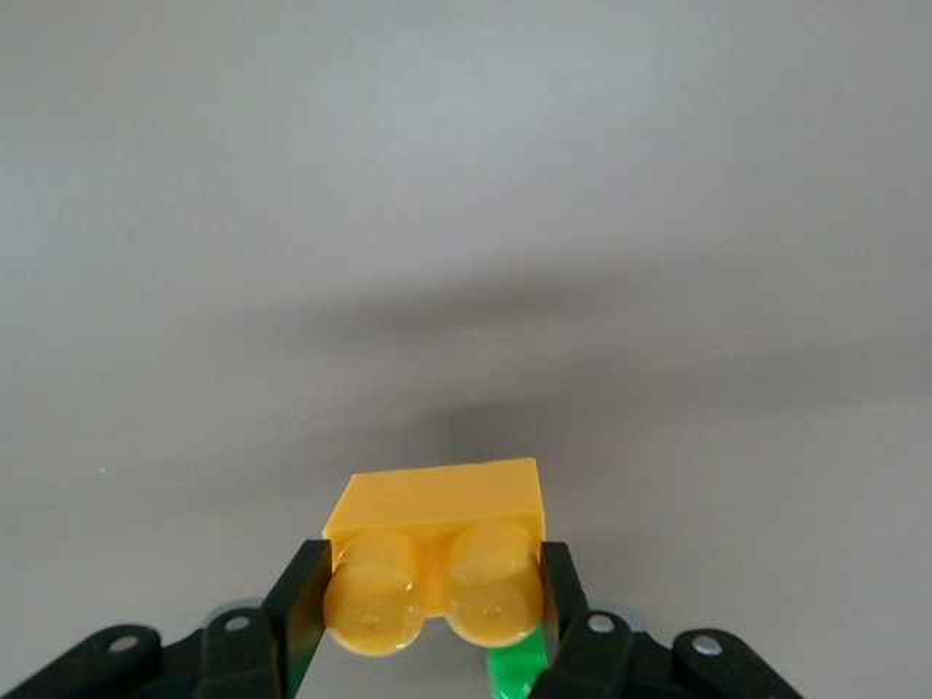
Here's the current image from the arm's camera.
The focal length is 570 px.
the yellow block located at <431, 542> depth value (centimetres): 15.0
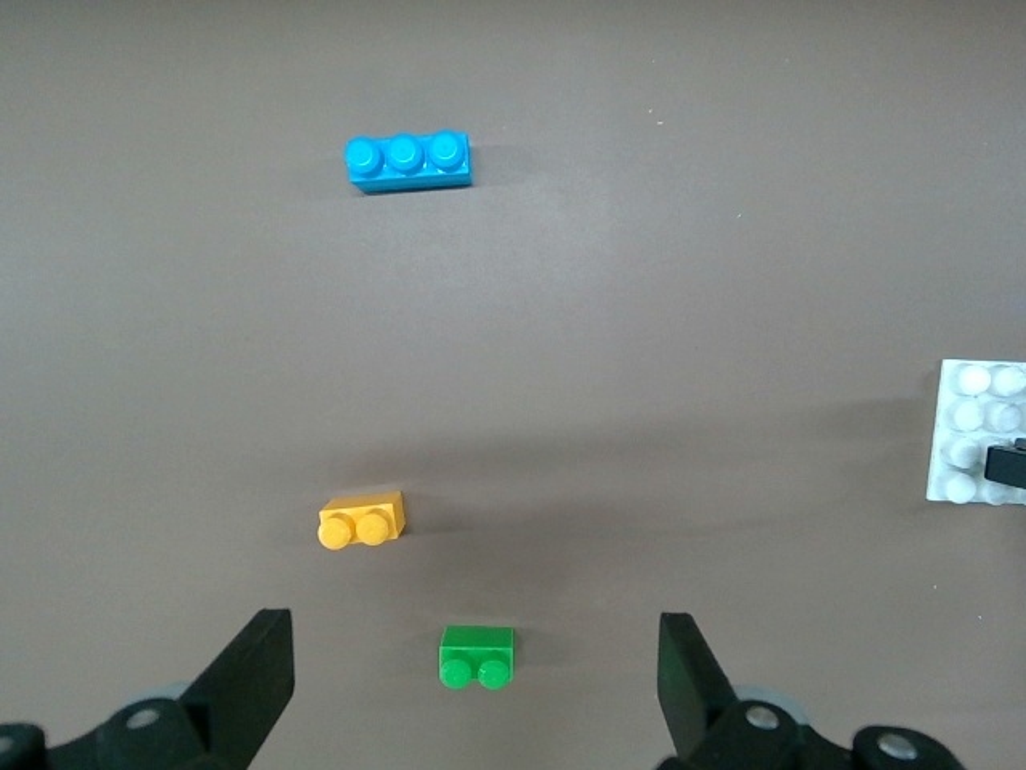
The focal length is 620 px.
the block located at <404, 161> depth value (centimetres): 47.1
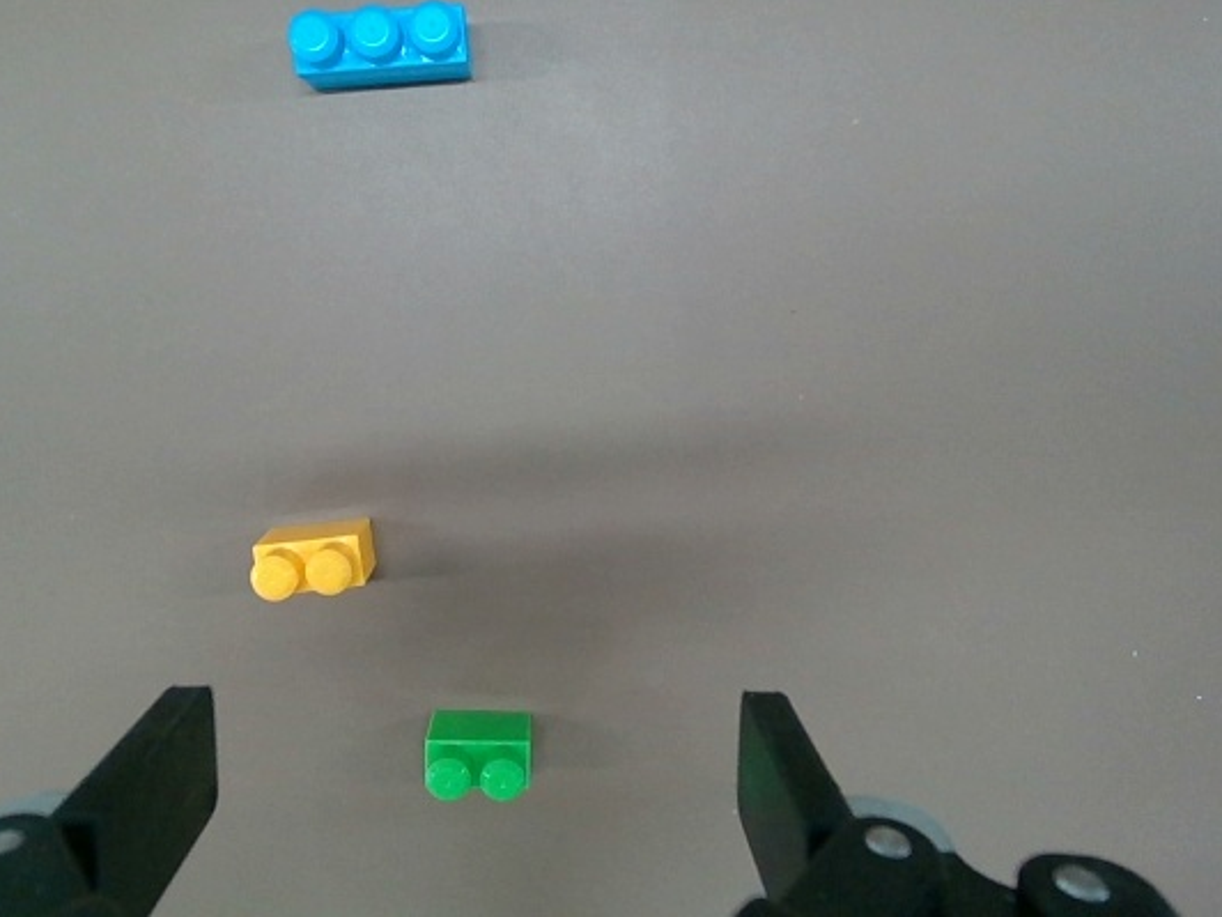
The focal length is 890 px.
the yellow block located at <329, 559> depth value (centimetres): 50.1
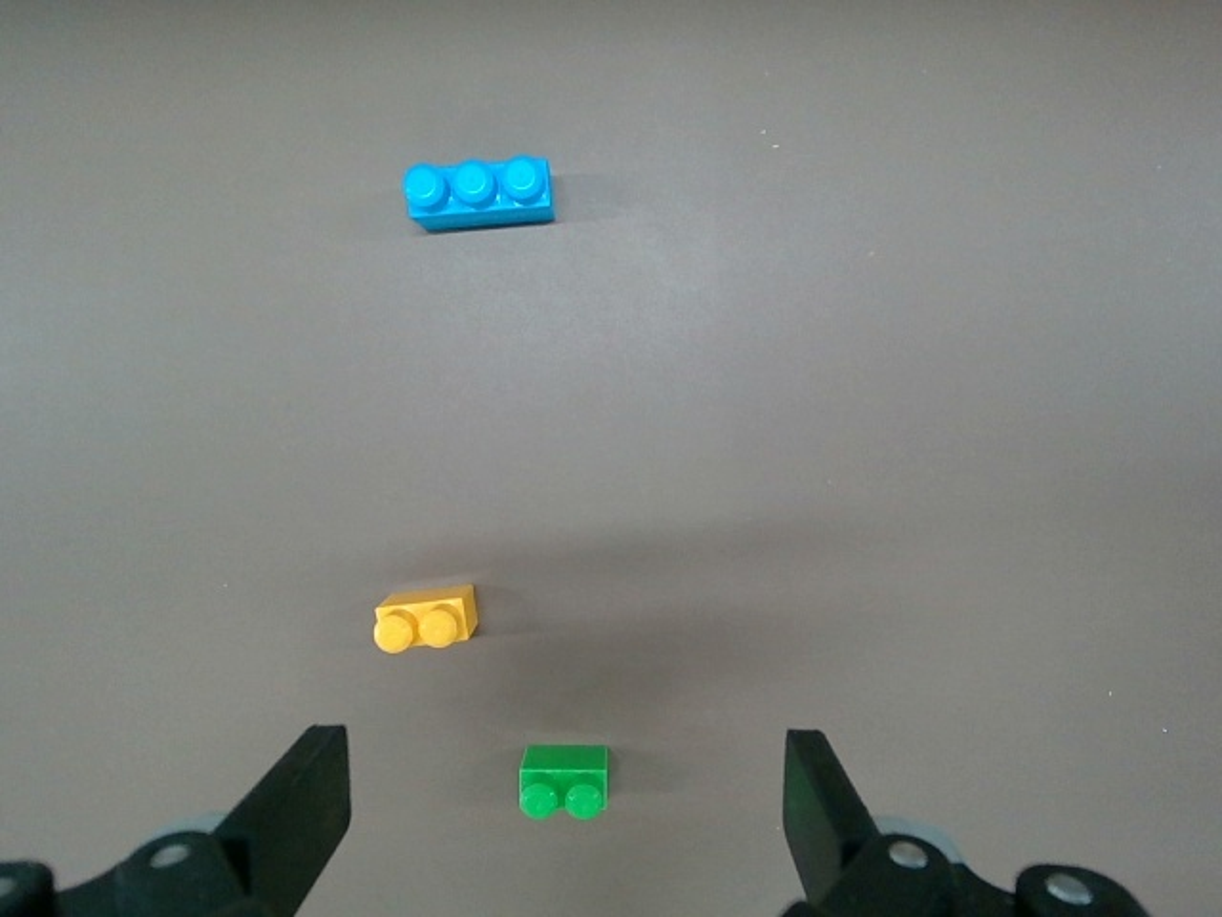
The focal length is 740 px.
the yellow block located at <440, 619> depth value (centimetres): 50.2
